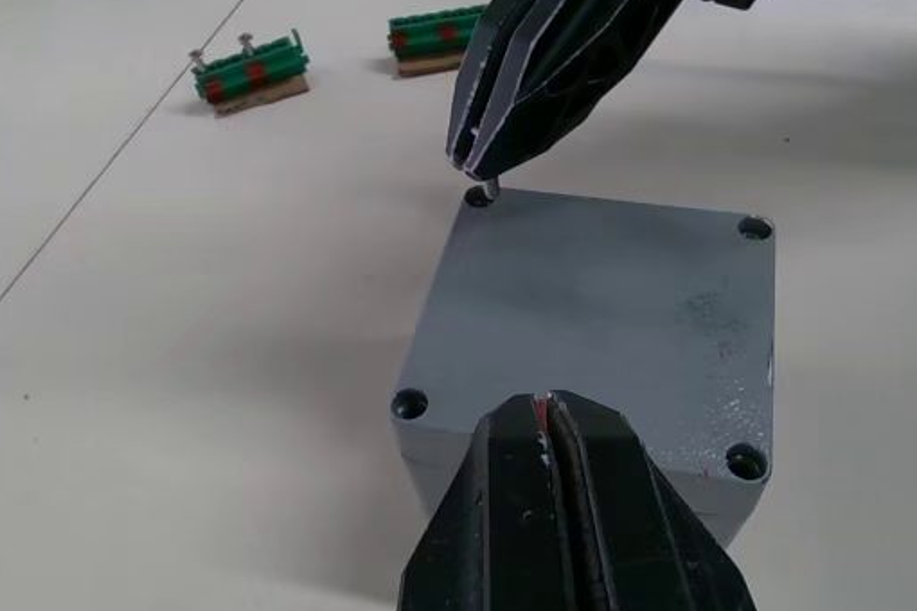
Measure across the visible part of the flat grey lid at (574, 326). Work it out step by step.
True span ≈ 7.4 cm
Opposite edges: (424, 308), (771, 351)
Span in the image = √((771 - 424)² + (351 - 308)²) = 350 px
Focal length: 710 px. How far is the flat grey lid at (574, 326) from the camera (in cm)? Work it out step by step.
Depth = focal length · true span / span in the image = 710 · 7.4 / 350 = 15.0 cm
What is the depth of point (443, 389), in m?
0.138
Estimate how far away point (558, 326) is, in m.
0.152
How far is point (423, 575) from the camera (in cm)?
6.4
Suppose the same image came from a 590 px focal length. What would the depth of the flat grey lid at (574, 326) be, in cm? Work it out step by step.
Depth = focal length · true span / span in the image = 590 · 7.4 / 350 = 12.5 cm
